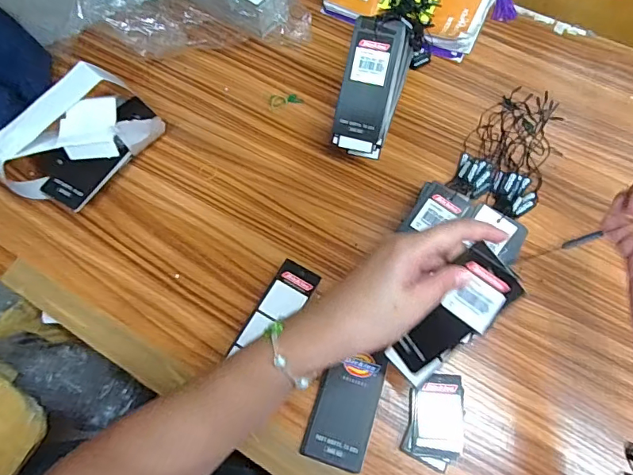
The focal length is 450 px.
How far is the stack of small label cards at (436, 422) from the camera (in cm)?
38.2
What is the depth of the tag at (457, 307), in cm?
33.4
